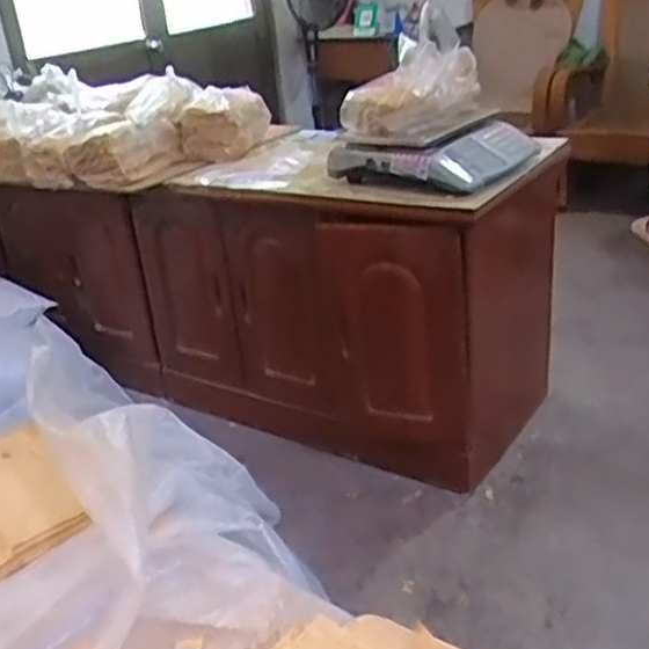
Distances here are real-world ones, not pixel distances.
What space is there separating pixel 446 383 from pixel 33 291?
4.328ft

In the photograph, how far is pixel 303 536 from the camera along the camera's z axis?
1.843 meters

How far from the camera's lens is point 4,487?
107.2cm

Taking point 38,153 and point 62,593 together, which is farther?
point 38,153

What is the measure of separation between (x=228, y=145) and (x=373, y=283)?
625mm

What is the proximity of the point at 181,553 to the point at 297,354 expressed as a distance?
105.2 cm

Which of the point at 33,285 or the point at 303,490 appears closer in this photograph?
the point at 303,490

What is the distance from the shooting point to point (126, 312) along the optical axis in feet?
7.474

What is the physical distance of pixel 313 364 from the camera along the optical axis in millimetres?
1932

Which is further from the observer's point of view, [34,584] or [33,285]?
[33,285]

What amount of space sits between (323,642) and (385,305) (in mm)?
1017

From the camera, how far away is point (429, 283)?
165.6cm

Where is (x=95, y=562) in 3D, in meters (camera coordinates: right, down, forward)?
(-0.267, 0.278, 0.905)

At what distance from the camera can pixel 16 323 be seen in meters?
2.299

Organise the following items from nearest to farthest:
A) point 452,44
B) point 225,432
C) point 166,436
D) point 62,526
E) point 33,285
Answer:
point 62,526, point 166,436, point 452,44, point 225,432, point 33,285

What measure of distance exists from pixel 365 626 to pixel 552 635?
2.617 feet

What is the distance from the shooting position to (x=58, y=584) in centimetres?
88.5

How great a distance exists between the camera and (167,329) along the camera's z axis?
222.4 centimetres

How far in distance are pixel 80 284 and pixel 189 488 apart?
1365 millimetres

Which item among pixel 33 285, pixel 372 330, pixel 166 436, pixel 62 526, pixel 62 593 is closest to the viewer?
pixel 62 593

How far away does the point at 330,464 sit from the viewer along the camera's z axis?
6.281 ft

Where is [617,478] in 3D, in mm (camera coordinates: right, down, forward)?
(711, 373, 1881)

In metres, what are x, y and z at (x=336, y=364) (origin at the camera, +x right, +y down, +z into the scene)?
(0.030, 0.097, 1.878)
